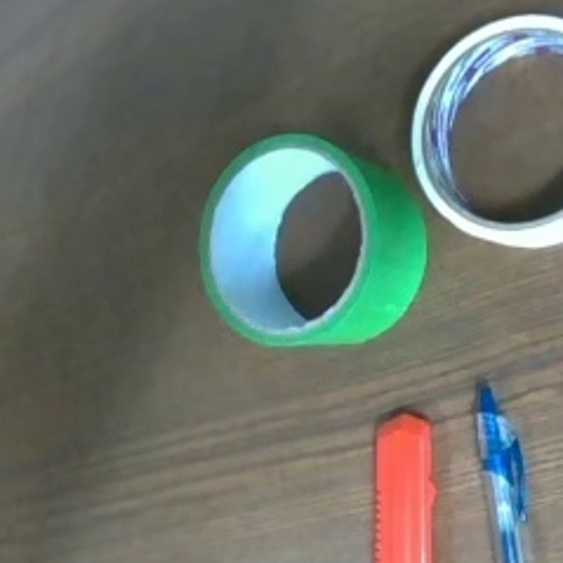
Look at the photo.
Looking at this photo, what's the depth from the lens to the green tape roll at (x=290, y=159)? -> Roughly 33.8 cm.
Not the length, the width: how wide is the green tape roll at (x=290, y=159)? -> Somewhere near 9.9 cm.
